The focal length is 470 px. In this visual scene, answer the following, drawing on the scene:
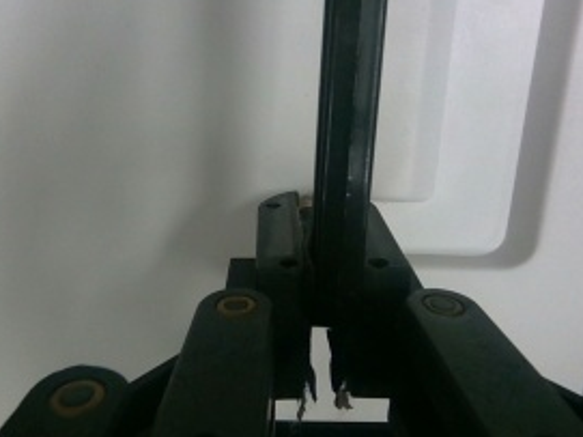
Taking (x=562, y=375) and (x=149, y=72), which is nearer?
(x=149, y=72)

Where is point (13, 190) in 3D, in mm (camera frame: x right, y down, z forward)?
(-99, -10, 161)

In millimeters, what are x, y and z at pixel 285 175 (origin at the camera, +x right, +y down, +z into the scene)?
(-3, -15, 166)

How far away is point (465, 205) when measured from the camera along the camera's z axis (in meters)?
0.176

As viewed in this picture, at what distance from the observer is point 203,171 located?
0.539 feet

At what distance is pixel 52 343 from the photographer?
6.90 inches

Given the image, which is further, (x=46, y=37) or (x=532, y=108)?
(x=532, y=108)

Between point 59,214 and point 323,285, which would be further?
point 59,214

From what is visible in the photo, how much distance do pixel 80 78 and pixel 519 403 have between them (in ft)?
0.502

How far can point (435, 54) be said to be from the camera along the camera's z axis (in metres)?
0.162

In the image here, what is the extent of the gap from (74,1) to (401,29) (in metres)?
0.106

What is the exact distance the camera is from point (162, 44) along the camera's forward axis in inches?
5.93

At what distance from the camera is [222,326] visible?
2.74 inches

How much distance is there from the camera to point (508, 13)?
15.8 centimetres

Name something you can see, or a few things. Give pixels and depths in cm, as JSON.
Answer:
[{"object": "dark bar", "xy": [349, 121], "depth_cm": 7.4}]

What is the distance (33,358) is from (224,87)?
127 mm

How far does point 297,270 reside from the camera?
0.280 feet

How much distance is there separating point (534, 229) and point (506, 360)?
127 millimetres
